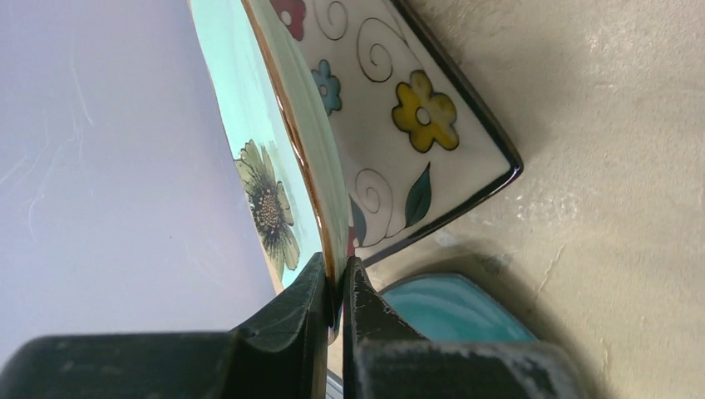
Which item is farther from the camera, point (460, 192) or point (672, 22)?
point (460, 192)

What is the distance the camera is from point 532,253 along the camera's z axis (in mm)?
204

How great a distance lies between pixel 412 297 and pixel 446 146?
0.386 ft

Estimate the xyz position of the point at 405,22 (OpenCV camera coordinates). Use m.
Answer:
(0.024, -0.090, 0.179)

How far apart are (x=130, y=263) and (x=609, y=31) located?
45.5cm

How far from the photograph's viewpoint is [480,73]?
0.605ft

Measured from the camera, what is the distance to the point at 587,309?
194 mm

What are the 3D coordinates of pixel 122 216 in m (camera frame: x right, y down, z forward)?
(-0.251, 0.016, 0.381)

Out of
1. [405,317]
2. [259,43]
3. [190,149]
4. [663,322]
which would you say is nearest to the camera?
[259,43]

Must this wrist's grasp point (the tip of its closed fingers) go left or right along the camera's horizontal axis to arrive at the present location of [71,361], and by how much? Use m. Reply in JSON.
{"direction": "left", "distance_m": 0.018}

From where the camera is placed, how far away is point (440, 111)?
0.192 m

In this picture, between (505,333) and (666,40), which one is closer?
(666,40)

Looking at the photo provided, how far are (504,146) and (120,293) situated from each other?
0.420 meters

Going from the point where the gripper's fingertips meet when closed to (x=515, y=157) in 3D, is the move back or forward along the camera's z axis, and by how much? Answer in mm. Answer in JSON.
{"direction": "forward", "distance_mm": 21}

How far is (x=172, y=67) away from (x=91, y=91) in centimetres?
8.1

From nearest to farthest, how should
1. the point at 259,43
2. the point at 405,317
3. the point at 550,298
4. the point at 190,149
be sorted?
the point at 259,43 → the point at 550,298 → the point at 405,317 → the point at 190,149

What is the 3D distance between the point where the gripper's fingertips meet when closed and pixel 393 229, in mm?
108

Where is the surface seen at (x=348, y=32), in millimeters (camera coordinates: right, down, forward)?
(-5, -103, 217)

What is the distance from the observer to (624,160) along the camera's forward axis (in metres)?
0.155

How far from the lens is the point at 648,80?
13.9cm

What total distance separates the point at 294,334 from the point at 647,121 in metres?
0.161

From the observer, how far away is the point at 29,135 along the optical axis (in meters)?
0.319

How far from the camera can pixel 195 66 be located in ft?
1.315

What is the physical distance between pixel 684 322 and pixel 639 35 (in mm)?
129

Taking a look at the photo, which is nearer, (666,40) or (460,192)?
(666,40)

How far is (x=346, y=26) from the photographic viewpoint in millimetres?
217

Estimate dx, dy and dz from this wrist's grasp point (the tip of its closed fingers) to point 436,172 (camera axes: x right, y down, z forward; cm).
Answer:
(5.4, -4.1, 6.3)
